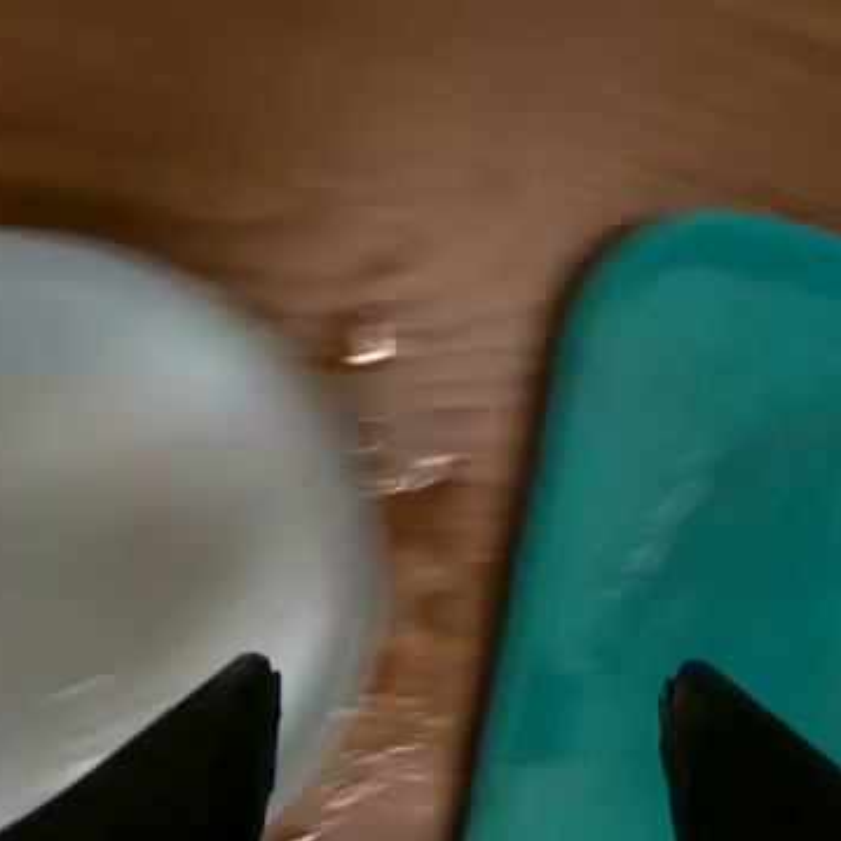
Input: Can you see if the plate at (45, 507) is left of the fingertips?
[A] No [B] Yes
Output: B
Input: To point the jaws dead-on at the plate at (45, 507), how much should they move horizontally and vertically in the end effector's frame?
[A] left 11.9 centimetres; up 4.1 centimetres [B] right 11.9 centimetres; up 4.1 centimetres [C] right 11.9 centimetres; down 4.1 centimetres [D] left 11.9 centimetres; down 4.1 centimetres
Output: D
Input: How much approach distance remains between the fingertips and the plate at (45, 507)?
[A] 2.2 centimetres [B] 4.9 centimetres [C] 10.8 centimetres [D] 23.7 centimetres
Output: C
